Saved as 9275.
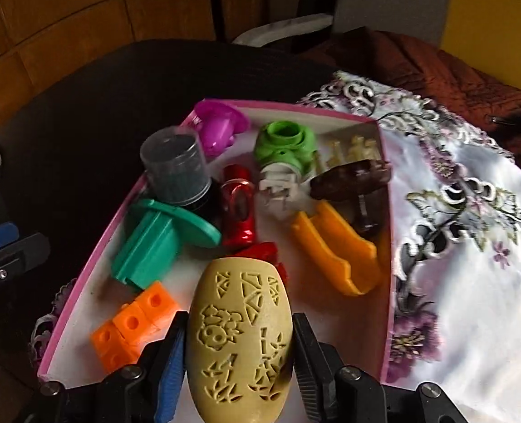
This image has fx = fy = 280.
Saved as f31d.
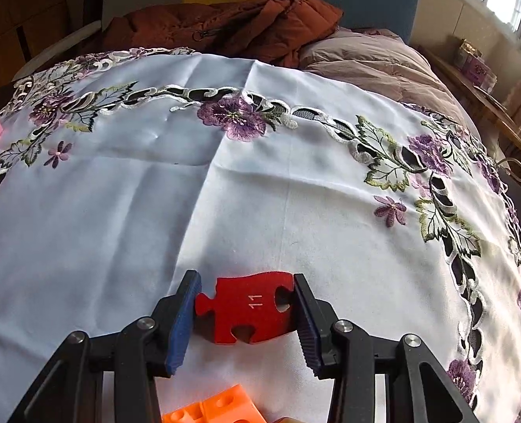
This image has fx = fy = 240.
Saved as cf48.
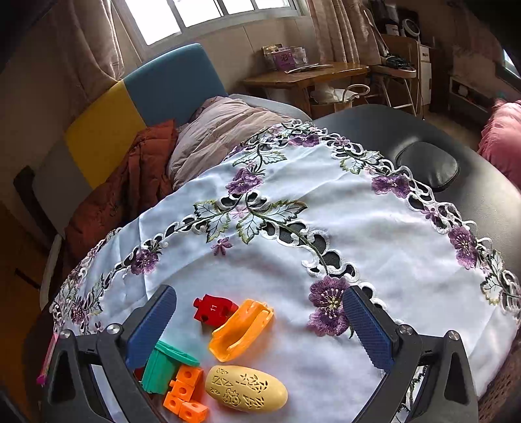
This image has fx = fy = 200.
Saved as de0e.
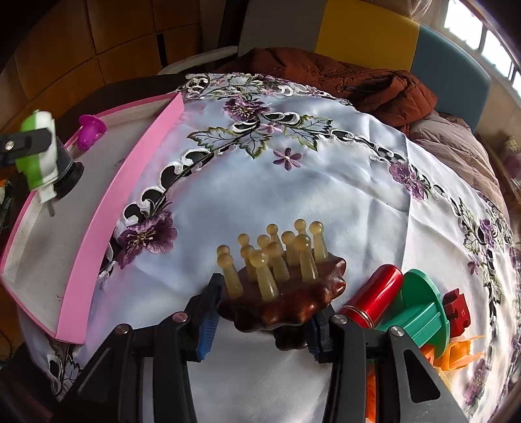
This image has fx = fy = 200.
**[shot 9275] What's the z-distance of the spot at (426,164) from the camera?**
It's about 10.1 inches away.

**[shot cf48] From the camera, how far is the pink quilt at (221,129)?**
About 18.6 inches.

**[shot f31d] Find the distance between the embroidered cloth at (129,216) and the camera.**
Somewhere near 5.0 inches.

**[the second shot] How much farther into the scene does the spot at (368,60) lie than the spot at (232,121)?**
Looks like 6.7 inches.

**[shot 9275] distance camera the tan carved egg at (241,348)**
Somewhere near 3.5 inches.

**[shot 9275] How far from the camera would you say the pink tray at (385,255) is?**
6.4 inches from the camera.

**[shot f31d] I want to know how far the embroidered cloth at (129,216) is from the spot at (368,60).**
My estimate is 18.3 inches.

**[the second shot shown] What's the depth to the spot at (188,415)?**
Roughly 2.6 inches from the viewpoint.

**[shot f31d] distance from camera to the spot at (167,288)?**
The spot at (167,288) sits about 4.3 inches away.

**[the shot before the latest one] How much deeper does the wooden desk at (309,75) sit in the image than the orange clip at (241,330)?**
Roughly 18.5 inches.

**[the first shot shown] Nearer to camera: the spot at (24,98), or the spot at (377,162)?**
The spot at (377,162), I think.

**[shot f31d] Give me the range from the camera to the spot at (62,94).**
It's 7.8 inches away.

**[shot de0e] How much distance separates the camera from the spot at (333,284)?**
It's roughly 3.2 inches from the lens.

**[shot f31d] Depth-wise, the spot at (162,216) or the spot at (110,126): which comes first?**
Should be the spot at (162,216).

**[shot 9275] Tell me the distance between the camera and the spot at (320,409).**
I'd say 2.5 inches.

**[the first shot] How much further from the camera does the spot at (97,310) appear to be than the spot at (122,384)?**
Estimated 4.0 inches.

